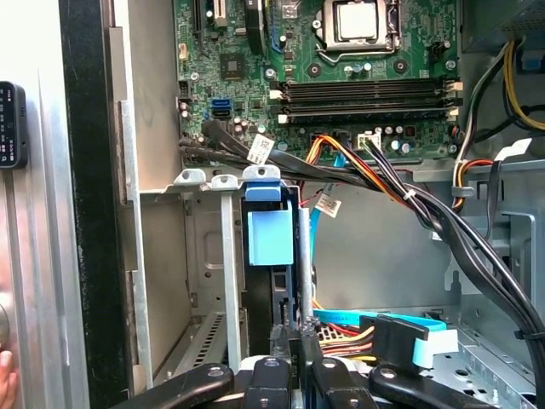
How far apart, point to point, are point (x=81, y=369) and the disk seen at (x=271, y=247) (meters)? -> 0.295 m
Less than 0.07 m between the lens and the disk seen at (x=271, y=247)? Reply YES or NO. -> NO
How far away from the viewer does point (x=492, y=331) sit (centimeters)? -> 26.4 cm
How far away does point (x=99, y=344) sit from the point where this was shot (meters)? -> 0.148 m
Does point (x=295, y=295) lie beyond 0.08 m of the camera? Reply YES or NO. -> YES
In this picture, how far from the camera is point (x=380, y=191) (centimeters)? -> 25.1 cm
